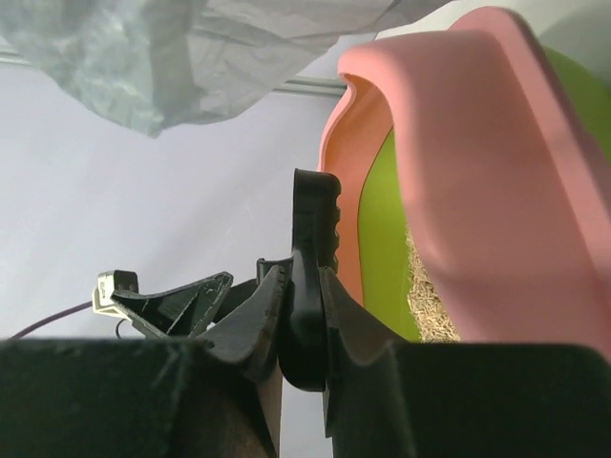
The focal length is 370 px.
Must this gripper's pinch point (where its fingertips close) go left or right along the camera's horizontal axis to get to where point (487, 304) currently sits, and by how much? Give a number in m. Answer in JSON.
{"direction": "right", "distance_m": 0.067}

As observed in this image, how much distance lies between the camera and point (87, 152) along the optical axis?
2.397 ft

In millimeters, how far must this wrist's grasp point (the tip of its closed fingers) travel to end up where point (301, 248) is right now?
32

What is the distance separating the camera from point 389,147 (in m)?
0.356

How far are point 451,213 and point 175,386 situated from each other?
0.448 ft

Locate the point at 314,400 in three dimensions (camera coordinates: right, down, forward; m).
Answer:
(0.016, 0.351, 0.770)

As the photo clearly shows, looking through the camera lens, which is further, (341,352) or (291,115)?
(291,115)

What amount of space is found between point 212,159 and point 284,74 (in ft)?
2.236

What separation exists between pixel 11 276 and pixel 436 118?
2.643 ft

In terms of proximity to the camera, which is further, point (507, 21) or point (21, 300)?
point (21, 300)

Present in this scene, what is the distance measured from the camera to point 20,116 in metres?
0.712

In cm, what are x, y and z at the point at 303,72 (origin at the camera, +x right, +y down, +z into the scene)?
(-0.8, -33.9, 79.1)

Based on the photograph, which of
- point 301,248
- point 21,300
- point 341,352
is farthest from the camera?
point 21,300

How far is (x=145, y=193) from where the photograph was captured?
0.746m

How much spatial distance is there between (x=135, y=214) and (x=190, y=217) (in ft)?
0.350

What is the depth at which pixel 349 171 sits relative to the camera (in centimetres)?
37.0

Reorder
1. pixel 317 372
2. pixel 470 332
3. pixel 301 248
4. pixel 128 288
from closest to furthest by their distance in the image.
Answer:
1. pixel 317 372
2. pixel 470 332
3. pixel 301 248
4. pixel 128 288

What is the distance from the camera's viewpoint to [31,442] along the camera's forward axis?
0.029 m

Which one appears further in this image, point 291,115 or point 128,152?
point 291,115

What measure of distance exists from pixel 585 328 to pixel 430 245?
0.060 meters

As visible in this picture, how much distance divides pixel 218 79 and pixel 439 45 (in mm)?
132

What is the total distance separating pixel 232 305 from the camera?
1.479 feet

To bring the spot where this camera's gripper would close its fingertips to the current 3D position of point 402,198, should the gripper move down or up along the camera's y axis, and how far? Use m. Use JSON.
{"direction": "up", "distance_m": 0.032}

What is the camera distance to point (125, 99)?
0.059m

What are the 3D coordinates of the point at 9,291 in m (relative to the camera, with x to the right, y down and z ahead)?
(-0.550, 0.110, 0.678)

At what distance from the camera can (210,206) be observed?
77.0cm

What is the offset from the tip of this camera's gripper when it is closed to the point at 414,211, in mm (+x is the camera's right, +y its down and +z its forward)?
(46, -26, 4)
